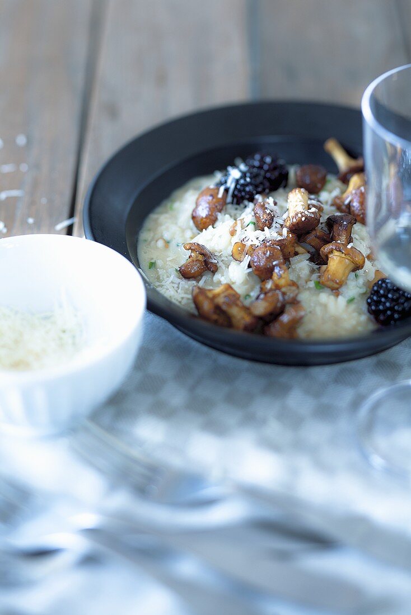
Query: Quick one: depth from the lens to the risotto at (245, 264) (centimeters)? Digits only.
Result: 59.3
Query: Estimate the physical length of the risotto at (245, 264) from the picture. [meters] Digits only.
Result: 0.145
